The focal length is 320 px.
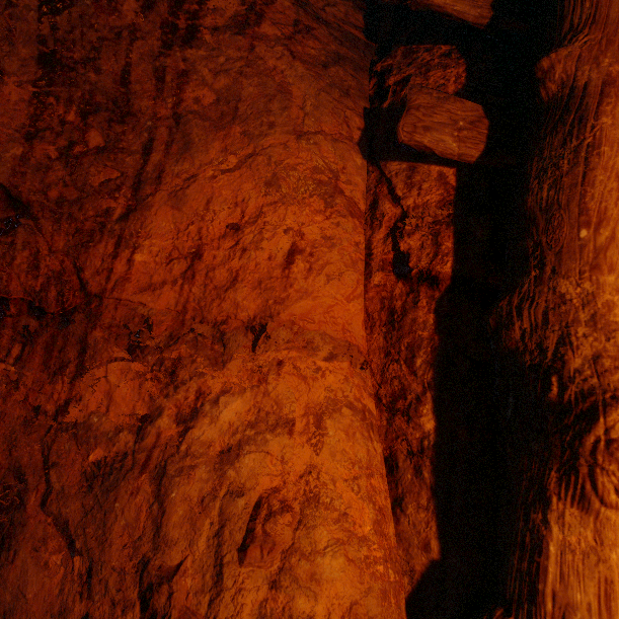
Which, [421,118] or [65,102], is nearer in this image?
[421,118]

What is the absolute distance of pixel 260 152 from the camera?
140cm

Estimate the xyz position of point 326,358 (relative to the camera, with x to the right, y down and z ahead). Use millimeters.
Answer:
(63, 174, 1167)

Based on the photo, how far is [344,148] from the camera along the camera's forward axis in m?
1.48

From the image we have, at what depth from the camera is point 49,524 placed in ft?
3.84

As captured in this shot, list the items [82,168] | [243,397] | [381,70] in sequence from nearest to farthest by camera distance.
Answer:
[243,397], [82,168], [381,70]

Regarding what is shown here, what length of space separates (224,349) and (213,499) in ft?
1.62

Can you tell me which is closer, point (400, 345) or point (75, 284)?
point (400, 345)

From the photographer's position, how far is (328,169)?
4.62ft

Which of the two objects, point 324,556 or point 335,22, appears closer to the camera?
point 324,556

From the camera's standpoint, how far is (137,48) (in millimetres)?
1493

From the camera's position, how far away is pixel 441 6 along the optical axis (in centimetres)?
137

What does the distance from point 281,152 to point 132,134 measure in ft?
2.31

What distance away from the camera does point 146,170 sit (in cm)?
146

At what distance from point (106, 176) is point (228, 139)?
57 cm

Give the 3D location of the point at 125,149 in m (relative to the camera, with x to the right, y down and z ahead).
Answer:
(-0.84, -0.73, 1.48)

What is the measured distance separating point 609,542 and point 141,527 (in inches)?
47.7

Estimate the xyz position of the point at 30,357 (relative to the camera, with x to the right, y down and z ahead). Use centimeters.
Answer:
(-118, 20, 139)

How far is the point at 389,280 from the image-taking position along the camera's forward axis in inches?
50.5

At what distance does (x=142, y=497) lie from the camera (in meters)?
1.07

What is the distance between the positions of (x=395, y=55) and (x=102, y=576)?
2550 millimetres

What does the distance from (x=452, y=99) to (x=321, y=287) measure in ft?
2.89

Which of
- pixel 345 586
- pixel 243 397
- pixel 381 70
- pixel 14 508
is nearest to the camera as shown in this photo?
pixel 345 586
